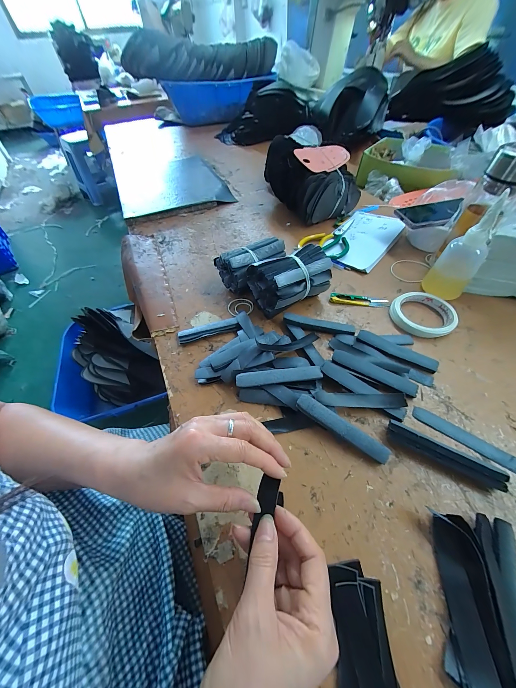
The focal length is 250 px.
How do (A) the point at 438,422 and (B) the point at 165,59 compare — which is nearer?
(A) the point at 438,422

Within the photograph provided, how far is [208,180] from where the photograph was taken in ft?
2.44

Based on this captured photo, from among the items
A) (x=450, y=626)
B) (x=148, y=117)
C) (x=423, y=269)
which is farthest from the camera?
(x=148, y=117)

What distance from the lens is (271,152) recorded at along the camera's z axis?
24.54 inches

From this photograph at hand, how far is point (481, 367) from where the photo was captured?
36.0 cm

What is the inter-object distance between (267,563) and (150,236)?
2.187 feet

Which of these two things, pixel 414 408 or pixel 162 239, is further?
pixel 162 239

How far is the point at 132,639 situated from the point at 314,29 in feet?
7.36

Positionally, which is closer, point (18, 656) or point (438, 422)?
point (18, 656)

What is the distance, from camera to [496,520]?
0.24 meters

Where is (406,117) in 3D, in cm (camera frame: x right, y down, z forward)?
(60.3, -91.8, 100.3)

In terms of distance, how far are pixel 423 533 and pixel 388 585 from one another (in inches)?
2.39

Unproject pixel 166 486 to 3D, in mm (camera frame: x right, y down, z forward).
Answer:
(-74, 116, 201)

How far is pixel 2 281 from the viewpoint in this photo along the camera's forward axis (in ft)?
5.06

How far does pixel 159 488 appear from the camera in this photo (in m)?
0.20

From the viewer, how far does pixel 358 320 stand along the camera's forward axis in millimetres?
426

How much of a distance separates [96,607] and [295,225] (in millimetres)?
712

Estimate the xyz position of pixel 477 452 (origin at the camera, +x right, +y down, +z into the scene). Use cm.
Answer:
(25.8, 12.7, 29.1)

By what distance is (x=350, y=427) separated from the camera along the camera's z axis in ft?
0.96

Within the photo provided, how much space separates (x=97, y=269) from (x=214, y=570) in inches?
75.47

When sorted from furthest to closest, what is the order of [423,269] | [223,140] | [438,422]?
1. [223,140]
2. [423,269]
3. [438,422]

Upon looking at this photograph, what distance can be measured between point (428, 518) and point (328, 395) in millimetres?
156

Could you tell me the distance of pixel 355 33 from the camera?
4.315ft
